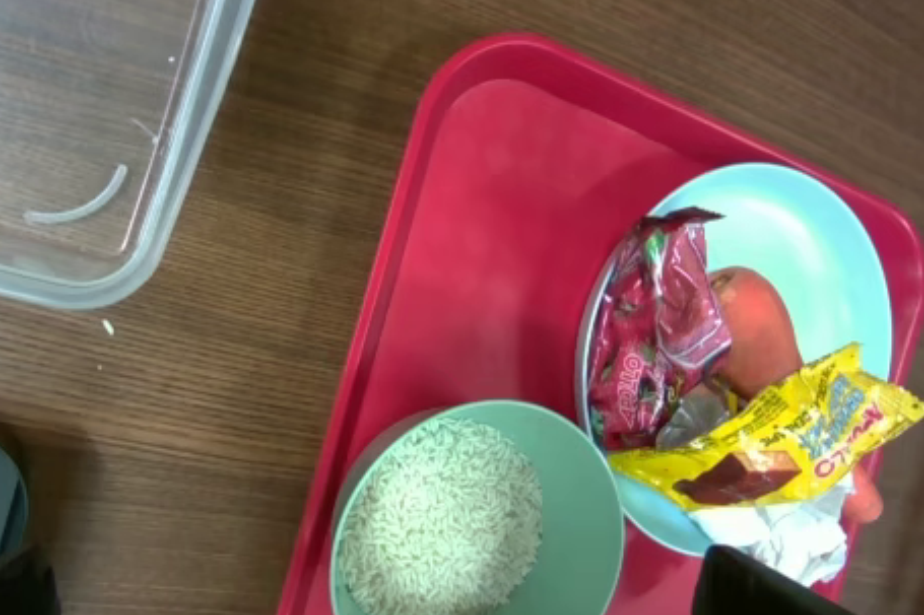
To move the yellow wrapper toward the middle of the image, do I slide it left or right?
left
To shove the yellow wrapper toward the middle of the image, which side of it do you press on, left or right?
right
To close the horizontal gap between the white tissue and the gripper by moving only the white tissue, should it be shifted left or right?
left
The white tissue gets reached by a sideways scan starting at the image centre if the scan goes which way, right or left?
right
